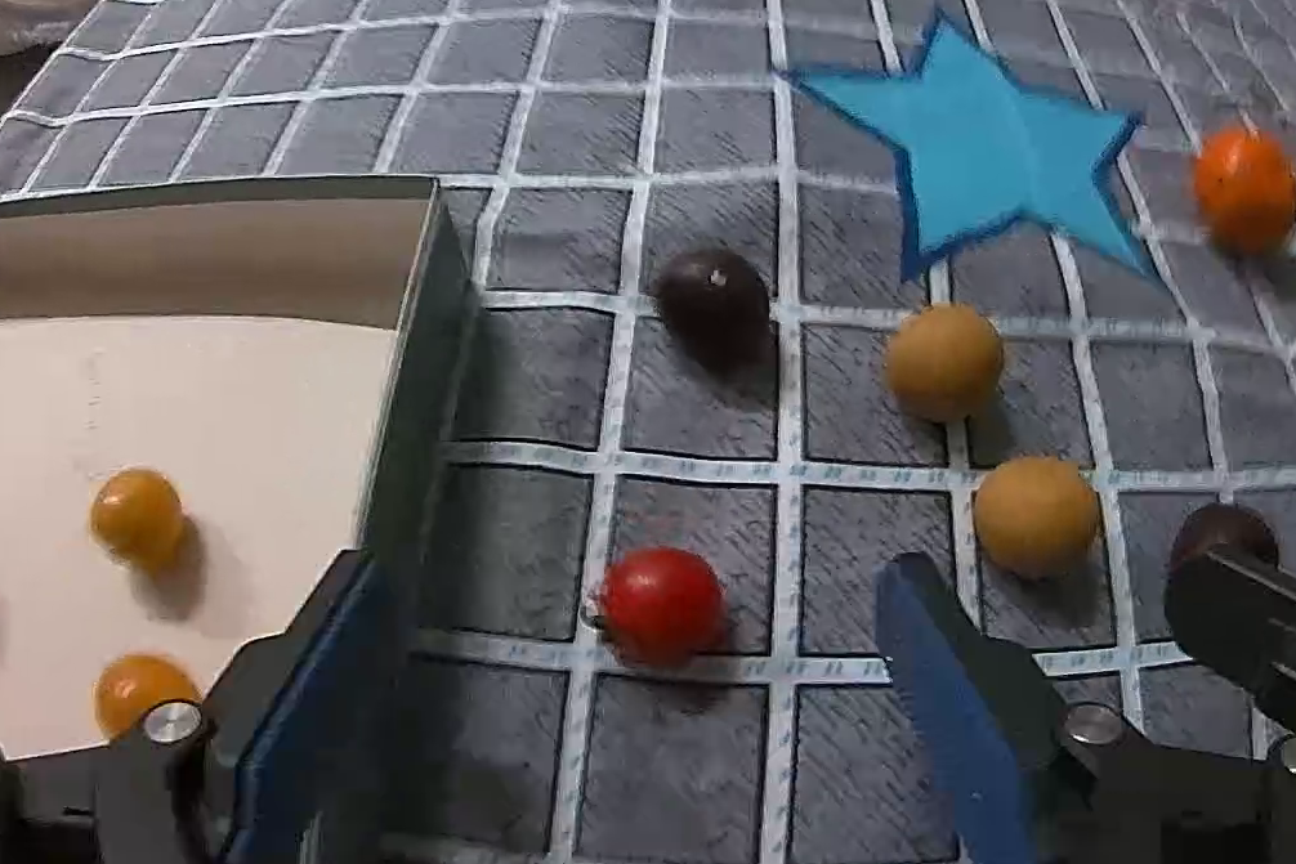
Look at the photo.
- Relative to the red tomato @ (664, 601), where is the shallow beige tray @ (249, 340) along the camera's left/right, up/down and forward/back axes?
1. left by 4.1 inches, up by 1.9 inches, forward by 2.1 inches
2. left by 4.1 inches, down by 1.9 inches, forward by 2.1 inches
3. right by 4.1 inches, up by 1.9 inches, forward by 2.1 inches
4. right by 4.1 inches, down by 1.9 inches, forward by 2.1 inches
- 1
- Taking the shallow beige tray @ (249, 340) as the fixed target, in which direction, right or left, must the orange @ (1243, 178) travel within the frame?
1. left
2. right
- 1
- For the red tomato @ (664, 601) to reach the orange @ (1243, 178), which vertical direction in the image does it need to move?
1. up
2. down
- 1
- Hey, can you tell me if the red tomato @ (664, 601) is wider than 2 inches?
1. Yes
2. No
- 2
